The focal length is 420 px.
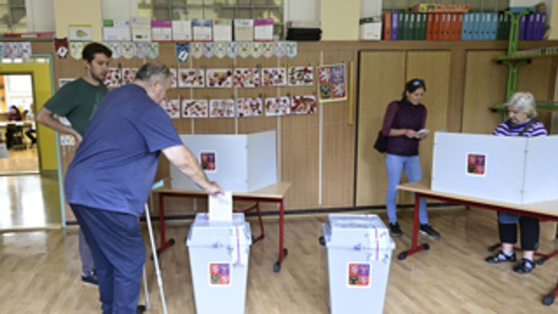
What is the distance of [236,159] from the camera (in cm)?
323

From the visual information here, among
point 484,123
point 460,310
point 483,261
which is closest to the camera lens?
point 460,310

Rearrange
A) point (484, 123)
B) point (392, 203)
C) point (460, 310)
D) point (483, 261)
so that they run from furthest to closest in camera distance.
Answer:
point (484, 123) > point (392, 203) > point (483, 261) > point (460, 310)

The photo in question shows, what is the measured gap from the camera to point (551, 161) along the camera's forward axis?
301cm

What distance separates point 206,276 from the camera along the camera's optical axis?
99.4 inches

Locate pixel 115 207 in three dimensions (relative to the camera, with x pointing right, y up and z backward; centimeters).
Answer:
(-78, -24, -201)

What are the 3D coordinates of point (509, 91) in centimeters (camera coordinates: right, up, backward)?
(274, 78, -504)

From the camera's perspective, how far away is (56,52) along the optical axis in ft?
14.1

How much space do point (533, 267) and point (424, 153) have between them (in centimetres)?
191

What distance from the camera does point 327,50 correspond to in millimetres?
4742

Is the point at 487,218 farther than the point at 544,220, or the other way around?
the point at 487,218

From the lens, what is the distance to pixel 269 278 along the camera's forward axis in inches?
129

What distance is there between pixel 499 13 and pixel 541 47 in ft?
2.07

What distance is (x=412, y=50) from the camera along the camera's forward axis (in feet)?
15.9

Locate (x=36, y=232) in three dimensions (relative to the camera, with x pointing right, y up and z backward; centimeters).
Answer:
(-254, -79, -444)

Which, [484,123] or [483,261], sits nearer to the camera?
[483,261]

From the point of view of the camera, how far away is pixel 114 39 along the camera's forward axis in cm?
436

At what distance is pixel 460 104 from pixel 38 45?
4.73m

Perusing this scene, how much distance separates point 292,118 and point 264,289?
223cm

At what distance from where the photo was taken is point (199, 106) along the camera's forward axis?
461 cm

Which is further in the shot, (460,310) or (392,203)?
(392,203)

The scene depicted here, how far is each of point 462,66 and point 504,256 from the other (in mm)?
2414

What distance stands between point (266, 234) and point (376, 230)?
2023 millimetres
